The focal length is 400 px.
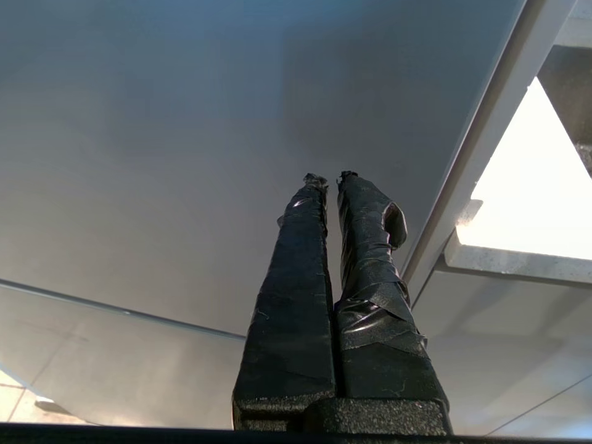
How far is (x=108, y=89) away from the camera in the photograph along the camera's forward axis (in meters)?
0.205

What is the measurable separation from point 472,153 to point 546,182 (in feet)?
0.607

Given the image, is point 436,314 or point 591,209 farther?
point 436,314

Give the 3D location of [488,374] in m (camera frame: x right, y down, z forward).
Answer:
(0.325, 0.256, 0.679)

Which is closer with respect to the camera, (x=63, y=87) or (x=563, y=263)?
(x=63, y=87)

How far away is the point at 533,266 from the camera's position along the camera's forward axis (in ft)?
1.358

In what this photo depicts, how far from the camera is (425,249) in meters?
0.435

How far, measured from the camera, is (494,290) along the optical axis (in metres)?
0.482

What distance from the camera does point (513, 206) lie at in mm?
437

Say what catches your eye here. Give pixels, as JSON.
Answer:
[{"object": "grey cabinet panel", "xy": [135, 155]}]

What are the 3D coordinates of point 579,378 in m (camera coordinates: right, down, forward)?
(0.454, 0.250, 0.647)

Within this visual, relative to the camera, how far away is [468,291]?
488 millimetres

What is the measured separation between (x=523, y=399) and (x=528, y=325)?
33.3 cm

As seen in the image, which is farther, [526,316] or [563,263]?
[526,316]

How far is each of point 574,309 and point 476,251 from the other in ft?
0.626

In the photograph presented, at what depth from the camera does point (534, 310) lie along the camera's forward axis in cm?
50.5

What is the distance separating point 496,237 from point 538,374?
0.392 metres

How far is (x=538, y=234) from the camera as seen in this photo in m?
0.415
